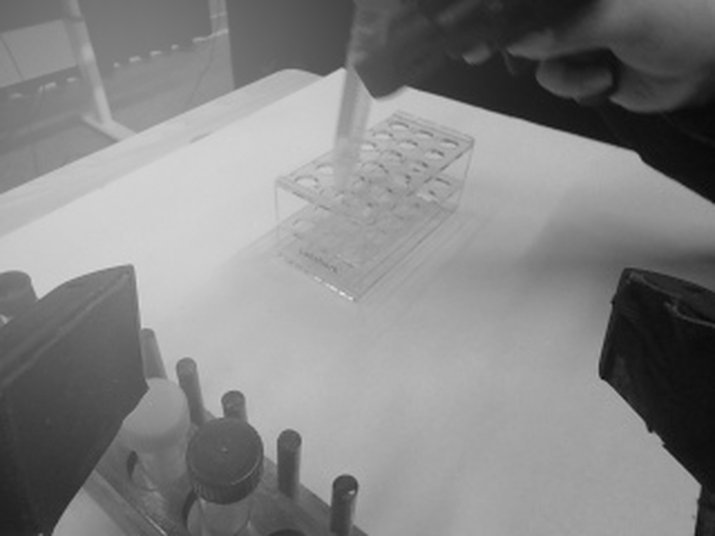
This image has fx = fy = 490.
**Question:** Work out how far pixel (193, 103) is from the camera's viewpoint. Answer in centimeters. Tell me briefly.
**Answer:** 198.1 cm from the camera.

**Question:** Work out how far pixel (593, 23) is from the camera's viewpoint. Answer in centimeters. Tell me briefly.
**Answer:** Around 22.6 cm.

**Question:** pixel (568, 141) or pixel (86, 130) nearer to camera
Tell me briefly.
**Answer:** It's pixel (568, 141).

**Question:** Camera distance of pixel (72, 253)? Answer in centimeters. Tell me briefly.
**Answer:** 37.4 cm, roughly.

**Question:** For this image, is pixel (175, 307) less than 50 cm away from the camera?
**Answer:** Yes.

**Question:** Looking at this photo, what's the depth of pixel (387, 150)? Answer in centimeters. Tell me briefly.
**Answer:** I'd say 38.8 cm.

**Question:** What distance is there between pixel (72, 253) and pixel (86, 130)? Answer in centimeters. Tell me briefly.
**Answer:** Estimated: 167.9 cm.

